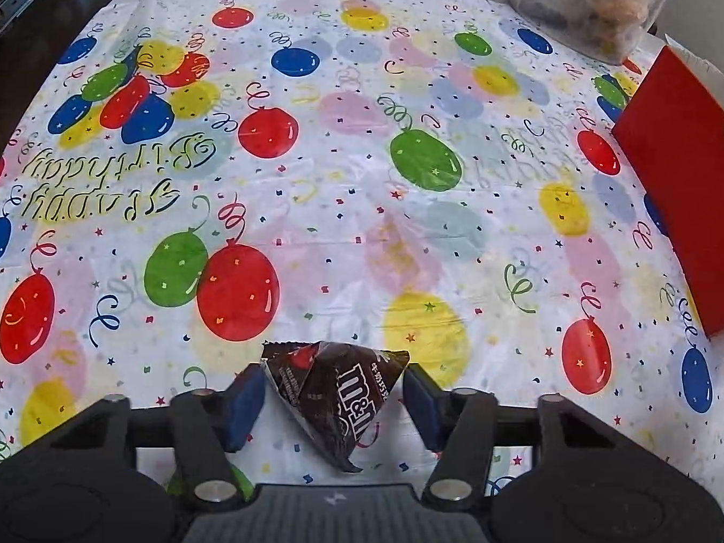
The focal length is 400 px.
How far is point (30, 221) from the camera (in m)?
0.207
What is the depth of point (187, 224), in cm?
21.0
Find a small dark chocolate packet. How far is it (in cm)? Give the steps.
Pixel: (333, 387)
Opposite edges: (323, 454), (337, 342)
Size in the image = √((337 − 323)² + (454 − 342)²) = 113 px
True size ≈ 4.2 cm
Depth = focal length × true size / size in the image = 400 × 4.2 / 113 = 14.9 cm
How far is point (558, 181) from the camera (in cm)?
24.8
